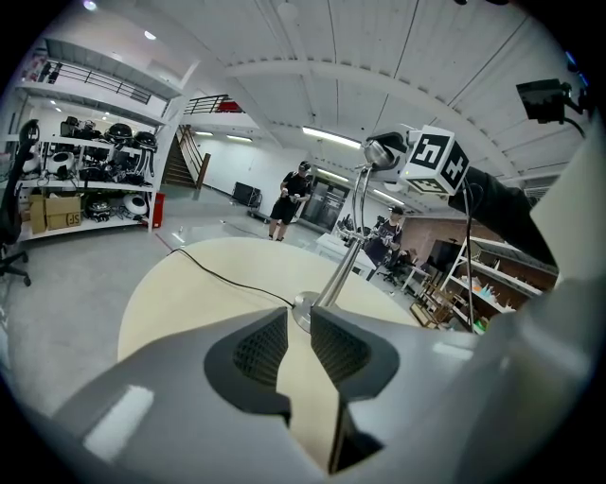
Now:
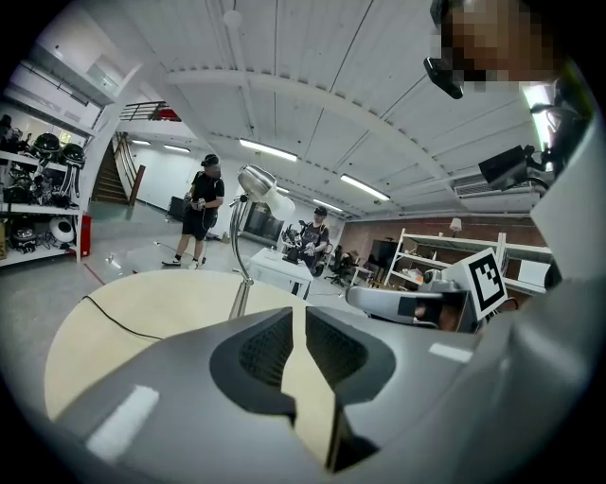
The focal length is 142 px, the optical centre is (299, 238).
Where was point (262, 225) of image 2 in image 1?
[318, 213]
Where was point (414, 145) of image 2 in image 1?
[483, 136]
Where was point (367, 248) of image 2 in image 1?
[427, 248]
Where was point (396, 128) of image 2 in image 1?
[464, 116]
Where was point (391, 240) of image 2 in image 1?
[454, 242]
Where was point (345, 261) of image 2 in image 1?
[402, 259]
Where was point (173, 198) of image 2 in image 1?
[237, 184]
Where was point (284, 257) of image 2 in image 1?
[346, 244]
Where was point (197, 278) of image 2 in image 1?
[276, 248]
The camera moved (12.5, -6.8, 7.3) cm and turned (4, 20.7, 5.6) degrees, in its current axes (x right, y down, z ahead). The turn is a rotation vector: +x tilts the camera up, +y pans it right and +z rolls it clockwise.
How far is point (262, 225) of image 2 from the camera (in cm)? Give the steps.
Same point in image 1: (318, 213)
Lens distortion: small
Corrected for the turn = (318, 213) rotated by (-4, -20.7, -5.6) degrees = (264, 224)
Disparity in x = 264 − 262 = 2 px, too small to triangulate
Estimated depth ≈ 501.5 cm
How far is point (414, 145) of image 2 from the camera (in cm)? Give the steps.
Same point in image 1: (483, 136)
Lens distortion: too large to triangulate
Estimated depth ≈ 154.7 cm
